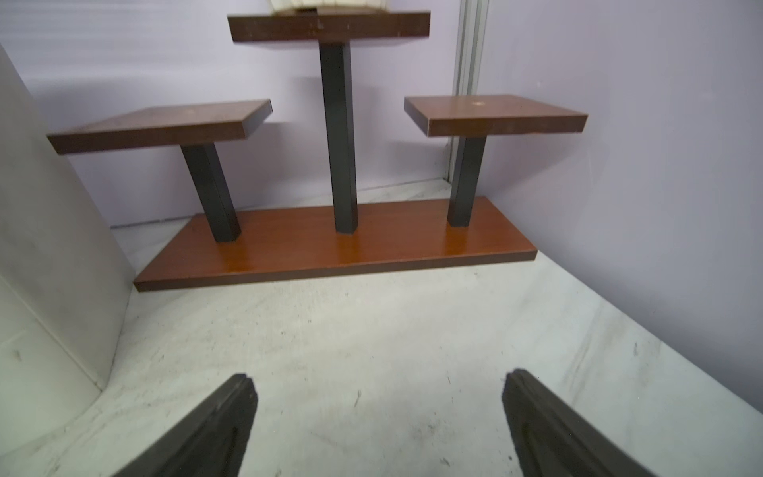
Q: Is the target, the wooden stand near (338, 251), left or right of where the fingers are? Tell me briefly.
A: Left.
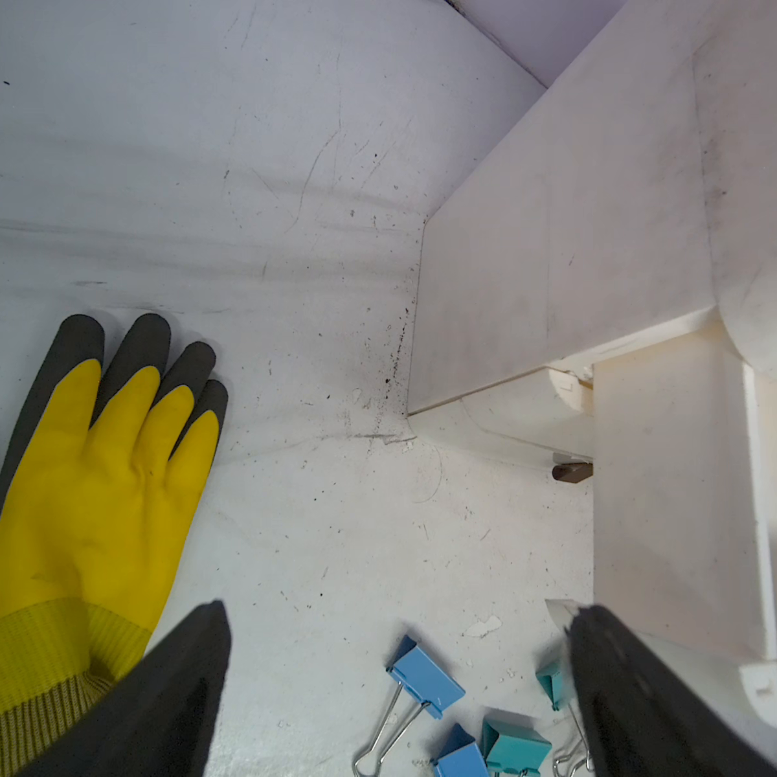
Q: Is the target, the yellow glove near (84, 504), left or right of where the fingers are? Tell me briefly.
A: Left.
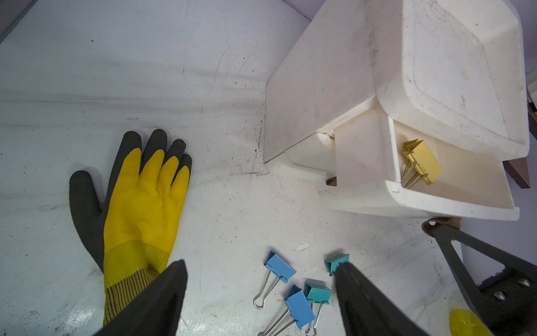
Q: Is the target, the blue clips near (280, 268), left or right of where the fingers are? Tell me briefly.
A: Right.
